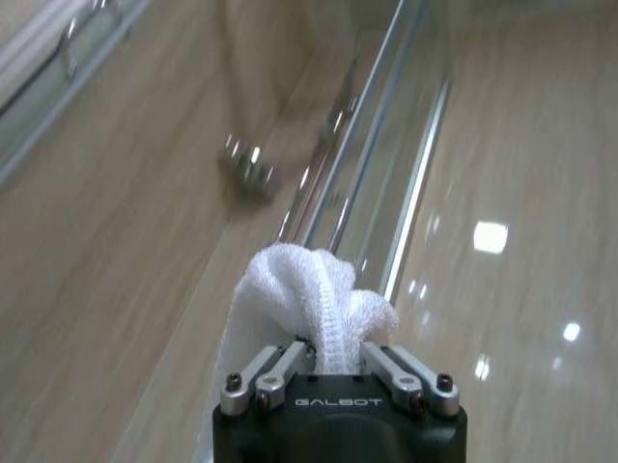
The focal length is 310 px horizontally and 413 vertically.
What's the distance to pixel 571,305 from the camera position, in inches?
25.9 inches
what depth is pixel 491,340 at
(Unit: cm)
68.9 centimeters
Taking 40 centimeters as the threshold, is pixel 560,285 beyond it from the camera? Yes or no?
Yes
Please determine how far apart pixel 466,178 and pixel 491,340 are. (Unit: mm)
330 millimeters
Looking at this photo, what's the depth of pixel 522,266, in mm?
728 millimeters
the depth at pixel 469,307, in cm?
73.8 centimeters
